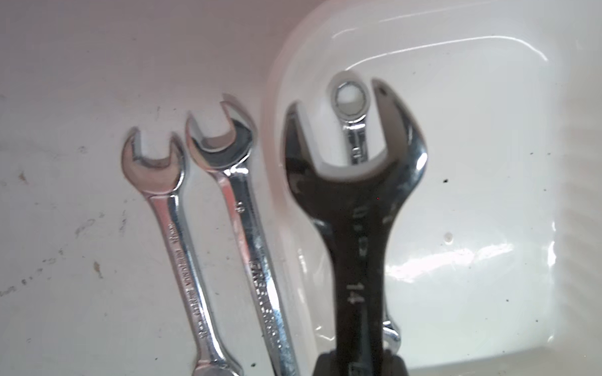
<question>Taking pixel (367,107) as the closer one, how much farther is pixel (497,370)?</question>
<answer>2.9 cm</answer>
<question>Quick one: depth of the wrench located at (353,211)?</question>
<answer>8.2 cm</answer>
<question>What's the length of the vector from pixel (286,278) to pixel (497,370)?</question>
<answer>15.7 cm</answer>
